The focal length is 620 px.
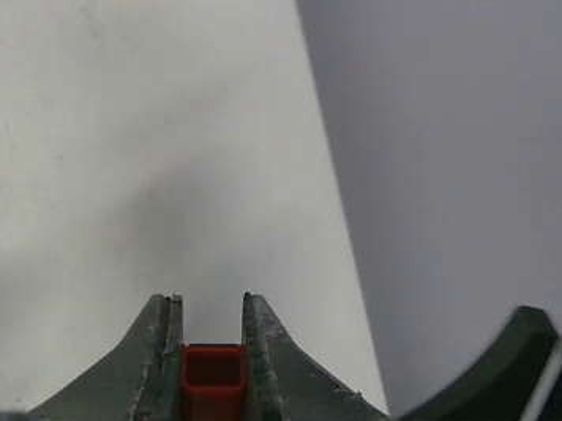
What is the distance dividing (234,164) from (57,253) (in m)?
0.121

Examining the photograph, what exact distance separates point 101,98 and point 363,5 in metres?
0.251

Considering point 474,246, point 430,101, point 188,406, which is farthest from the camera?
point 474,246

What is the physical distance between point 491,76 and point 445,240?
120mm

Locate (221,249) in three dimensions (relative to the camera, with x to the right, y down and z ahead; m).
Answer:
(-0.027, 0.018, 0.277)

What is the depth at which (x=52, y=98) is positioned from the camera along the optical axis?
7.58 inches

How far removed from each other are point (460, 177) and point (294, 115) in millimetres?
143

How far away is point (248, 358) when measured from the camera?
101 mm

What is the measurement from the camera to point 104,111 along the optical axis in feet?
0.705

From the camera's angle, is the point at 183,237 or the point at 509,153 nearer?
the point at 183,237

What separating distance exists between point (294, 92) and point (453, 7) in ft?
0.391

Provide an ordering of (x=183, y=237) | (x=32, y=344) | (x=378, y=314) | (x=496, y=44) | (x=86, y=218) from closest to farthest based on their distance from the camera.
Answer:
1. (x=32, y=344)
2. (x=86, y=218)
3. (x=183, y=237)
4. (x=496, y=44)
5. (x=378, y=314)

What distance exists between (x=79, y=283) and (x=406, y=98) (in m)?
0.295

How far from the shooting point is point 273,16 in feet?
1.141

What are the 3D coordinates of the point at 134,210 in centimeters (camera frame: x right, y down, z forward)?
(-5.4, 0.0, 22.5)

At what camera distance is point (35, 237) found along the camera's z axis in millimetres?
181

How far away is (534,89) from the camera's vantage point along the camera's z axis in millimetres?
402

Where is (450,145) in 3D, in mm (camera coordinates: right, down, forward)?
(113, -43, 433)

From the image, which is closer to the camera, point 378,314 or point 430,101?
point 430,101

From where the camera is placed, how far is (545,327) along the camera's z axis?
219 mm

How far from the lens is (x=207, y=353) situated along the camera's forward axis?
119mm

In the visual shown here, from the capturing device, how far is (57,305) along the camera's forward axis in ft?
0.612

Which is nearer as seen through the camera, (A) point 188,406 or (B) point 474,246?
(A) point 188,406
